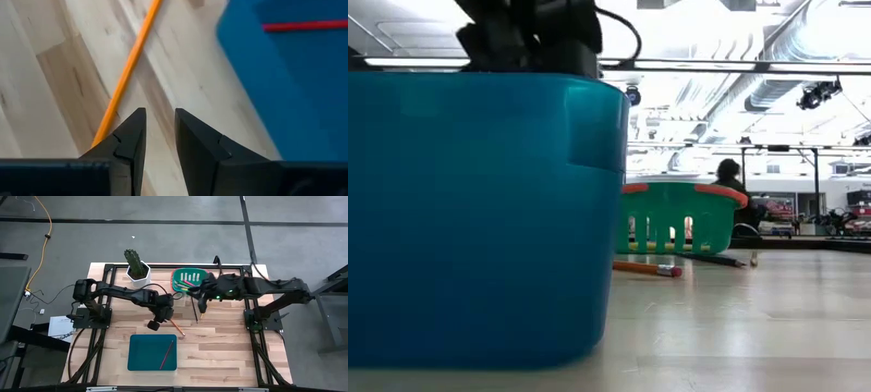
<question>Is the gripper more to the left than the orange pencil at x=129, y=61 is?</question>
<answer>no</answer>
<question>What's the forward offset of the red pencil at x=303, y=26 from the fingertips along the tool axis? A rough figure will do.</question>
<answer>Roughly 10 centimeters ahead of the tips.</answer>
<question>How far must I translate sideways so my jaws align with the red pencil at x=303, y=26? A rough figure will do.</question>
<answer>I'd say 14 centimeters right.</answer>
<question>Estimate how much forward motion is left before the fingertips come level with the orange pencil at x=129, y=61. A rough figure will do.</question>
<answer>8 centimeters from the fingertips.</answer>
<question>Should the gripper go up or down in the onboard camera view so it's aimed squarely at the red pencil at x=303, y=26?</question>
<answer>Direction: up.</answer>
